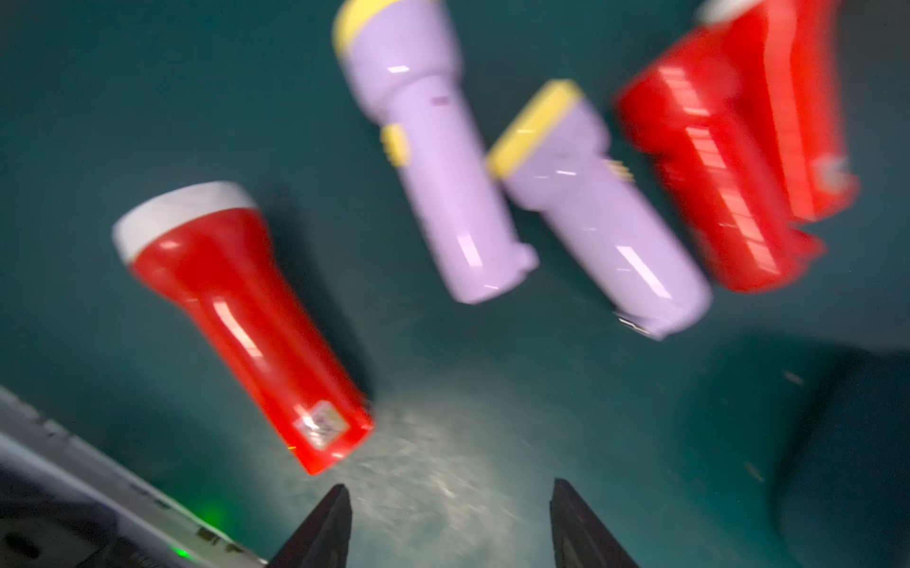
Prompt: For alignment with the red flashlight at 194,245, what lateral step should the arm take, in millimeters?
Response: 96 mm left

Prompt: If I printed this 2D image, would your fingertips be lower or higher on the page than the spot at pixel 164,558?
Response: higher

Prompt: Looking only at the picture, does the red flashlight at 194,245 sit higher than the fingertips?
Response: yes

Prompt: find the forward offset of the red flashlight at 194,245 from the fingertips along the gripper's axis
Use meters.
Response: 0.054 m

